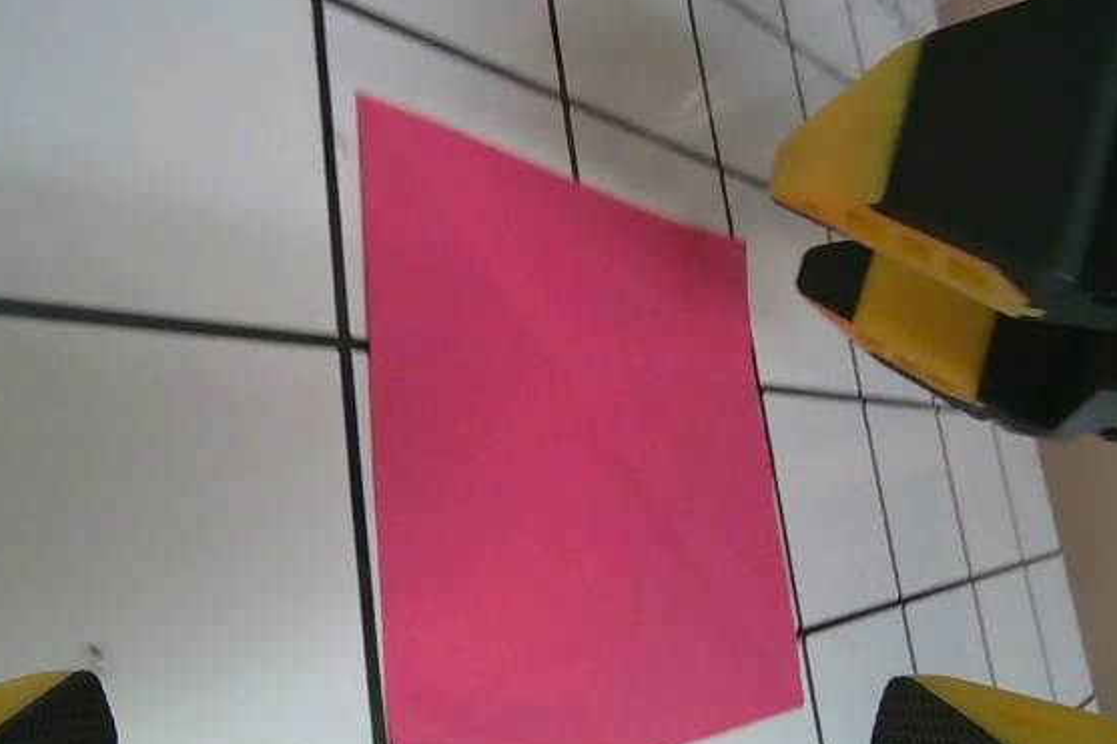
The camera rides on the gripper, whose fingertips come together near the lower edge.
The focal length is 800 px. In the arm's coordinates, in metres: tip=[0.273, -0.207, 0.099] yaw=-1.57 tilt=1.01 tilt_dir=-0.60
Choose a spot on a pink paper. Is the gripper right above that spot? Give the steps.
Pink paper: pixel (590, 612)
Going straight down, the gripper lands at: (188, 696)
Error right in the picture ≈ 0.118 m
Error up in the picture ≈ 0.022 m
Picture right, in the arm's axes = (cos(yaw), sin(yaw)) = (cos(-1.57), sin(-1.57)) = (0.001, -1.000)
Picture up, in the arm's axes = (-sin(yaw), cos(yaw)) = (1.000, 0.001)
Move = error right · picture right + error up · picture up = 0.118 · (0.001, -1.000) + 0.022 · (1.000, 0.001) = (0.022, -0.118) m
Target = tip + move = (0.273, -0.207) + (0.022, -0.118) = (0.295, -0.325) m
Distance to move = √(0.022² + (-0.118)²) = 0.120 m
Lined up (within 0.02 m)? 0.120 ≥ 0.02, so no
